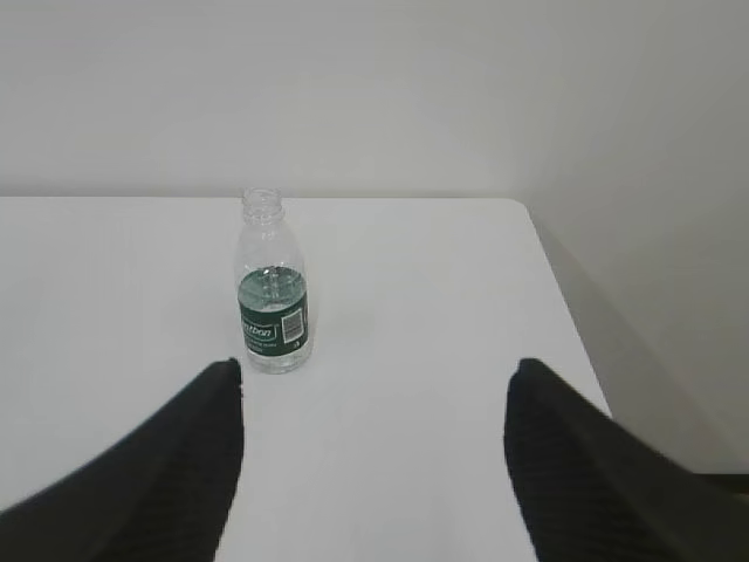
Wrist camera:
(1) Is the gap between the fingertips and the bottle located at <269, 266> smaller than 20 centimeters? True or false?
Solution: false
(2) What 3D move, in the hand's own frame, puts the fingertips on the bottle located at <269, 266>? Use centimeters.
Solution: left: 7.6 centimeters, down: 12.1 centimeters, forward: 31.8 centimeters
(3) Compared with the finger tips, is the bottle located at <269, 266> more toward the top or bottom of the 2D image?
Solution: top
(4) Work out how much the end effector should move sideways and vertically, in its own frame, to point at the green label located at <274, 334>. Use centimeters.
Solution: left: 7.7 centimeters, down: 18.4 centimeters
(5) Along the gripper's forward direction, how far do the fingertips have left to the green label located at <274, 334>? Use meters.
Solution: 0.318 meters
